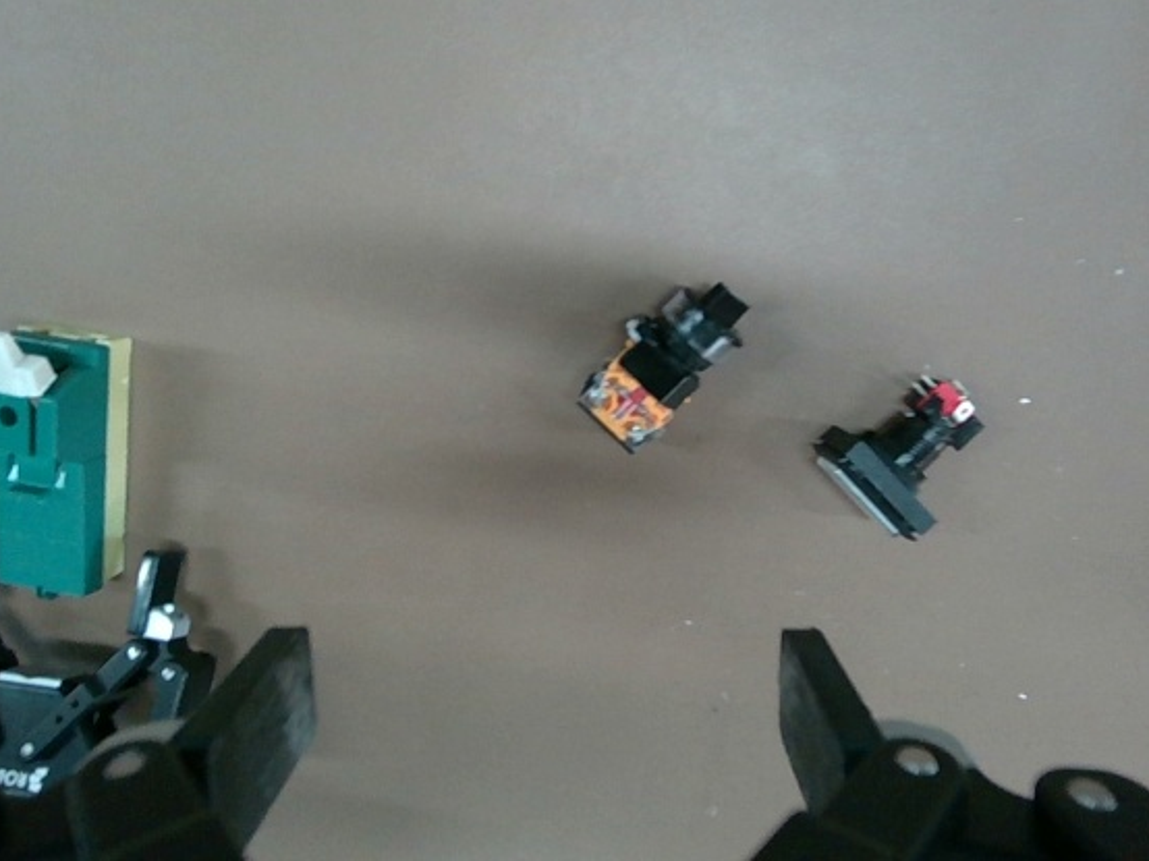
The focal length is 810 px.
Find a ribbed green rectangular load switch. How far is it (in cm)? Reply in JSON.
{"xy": [44, 393], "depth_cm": 33.3}
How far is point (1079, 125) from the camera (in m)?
0.329
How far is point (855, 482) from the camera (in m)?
0.336
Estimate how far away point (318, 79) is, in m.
0.344
